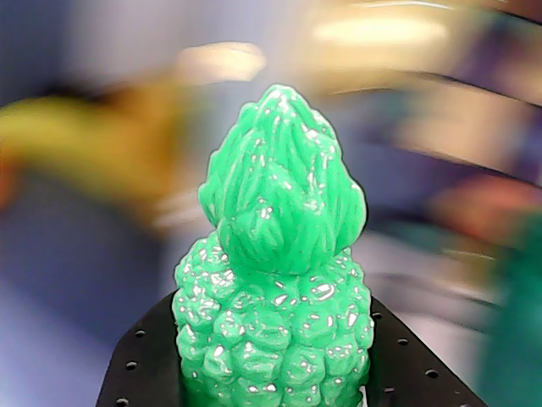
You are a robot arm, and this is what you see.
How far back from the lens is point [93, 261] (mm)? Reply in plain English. That's 338 mm.
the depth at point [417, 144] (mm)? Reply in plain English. Looks like 334 mm.
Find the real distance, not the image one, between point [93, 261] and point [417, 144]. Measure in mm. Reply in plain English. Looks like 211 mm.
